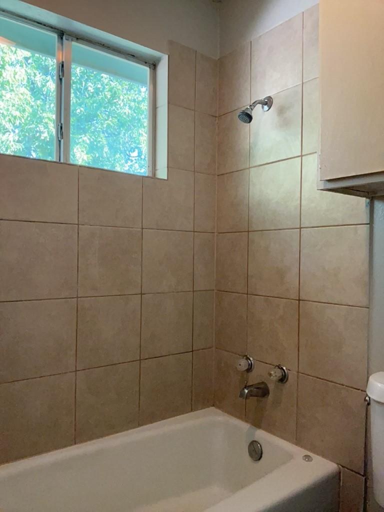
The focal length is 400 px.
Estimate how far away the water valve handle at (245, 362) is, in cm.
192.5
